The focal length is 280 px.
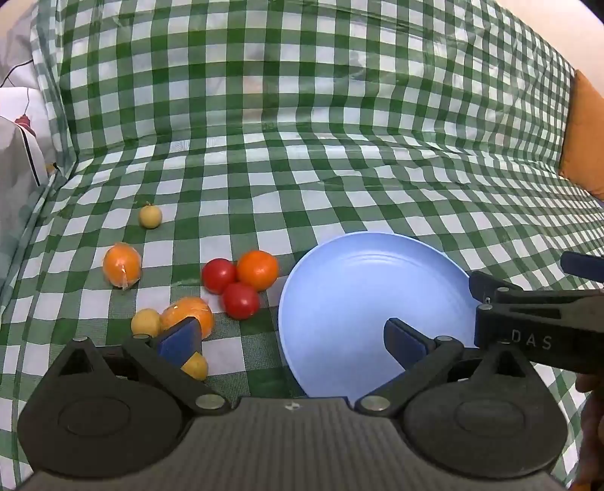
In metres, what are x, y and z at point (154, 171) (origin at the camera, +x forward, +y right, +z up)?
(0.357, -0.202, 0.116)

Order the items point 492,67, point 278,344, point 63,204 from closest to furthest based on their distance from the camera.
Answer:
point 278,344
point 63,204
point 492,67

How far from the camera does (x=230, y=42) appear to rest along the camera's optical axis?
345 millimetres

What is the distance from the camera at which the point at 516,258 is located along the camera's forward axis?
31.3 centimetres

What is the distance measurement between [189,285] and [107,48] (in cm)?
41.5

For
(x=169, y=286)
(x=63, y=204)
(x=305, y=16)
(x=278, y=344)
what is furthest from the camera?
(x=305, y=16)

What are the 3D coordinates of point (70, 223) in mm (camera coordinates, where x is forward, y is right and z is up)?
(270, -285, 36)

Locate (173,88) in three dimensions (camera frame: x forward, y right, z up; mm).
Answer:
(370, -197, 267)

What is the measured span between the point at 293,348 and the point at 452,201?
32.5 cm

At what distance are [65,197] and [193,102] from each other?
0.255m

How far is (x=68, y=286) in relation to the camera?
0.215 meters

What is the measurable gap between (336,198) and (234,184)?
0.132 metres

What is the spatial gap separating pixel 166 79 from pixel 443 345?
19.26 inches

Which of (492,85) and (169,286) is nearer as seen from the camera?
(169,286)

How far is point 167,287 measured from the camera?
241 millimetres

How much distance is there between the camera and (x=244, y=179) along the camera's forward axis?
35.9 centimetres

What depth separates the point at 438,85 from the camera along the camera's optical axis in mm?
449

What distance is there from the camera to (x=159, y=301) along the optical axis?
0.754ft

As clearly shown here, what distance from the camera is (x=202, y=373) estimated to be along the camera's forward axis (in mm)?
180

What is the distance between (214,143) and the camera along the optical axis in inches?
16.47

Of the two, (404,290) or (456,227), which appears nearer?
(404,290)

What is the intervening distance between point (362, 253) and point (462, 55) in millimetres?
532

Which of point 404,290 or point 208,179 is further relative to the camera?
point 208,179
